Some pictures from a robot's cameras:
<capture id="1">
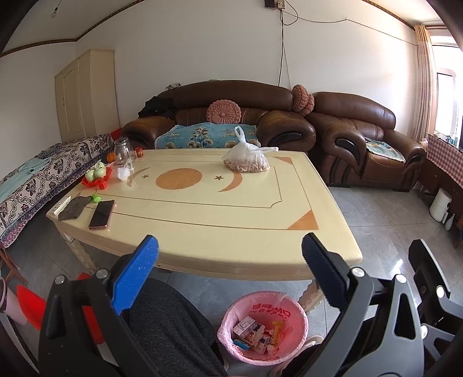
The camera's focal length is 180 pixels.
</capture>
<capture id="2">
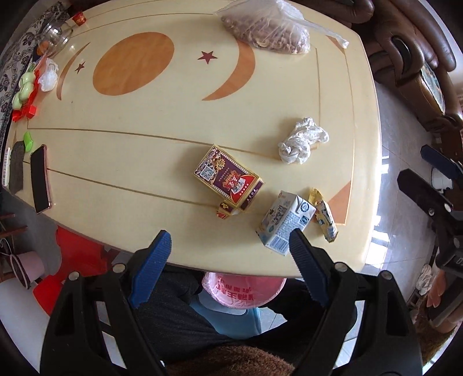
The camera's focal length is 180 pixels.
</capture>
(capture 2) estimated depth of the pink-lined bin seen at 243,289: 58.7 cm
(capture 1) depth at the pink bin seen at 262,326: 53.2 cm
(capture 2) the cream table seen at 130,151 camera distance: 27.2 cm
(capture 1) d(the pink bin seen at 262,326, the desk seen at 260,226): 43.8 cm
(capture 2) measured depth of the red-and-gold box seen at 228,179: 26.5 cm
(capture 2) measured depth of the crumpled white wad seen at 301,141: 26.9 cm
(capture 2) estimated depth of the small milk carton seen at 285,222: 22.7 cm
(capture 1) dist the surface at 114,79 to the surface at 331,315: 366.5 cm
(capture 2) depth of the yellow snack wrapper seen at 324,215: 28.1 cm
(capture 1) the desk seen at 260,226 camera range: 49.7 cm
